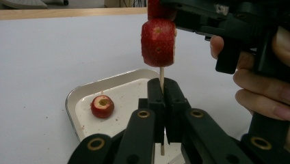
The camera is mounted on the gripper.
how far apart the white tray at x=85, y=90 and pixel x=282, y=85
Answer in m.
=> 0.207 m
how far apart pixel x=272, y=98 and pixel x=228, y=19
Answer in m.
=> 0.074 m
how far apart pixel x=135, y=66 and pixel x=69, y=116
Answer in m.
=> 0.148 m
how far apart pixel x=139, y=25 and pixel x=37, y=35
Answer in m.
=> 0.240 m
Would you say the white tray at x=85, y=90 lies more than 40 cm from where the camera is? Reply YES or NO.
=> NO
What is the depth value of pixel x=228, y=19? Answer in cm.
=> 13.1 cm
